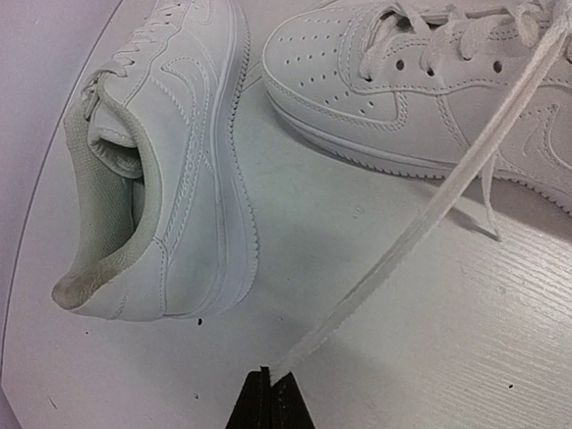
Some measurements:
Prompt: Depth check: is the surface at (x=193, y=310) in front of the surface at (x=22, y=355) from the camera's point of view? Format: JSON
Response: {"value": true}

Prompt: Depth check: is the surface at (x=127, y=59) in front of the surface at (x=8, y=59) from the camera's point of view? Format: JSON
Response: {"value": true}

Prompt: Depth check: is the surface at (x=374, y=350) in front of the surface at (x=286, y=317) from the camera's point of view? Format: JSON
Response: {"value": true}

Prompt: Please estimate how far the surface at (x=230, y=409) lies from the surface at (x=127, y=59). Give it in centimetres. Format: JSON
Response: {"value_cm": 22.7}

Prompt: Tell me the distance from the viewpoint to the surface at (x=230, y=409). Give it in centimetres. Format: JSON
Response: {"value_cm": 20.1}

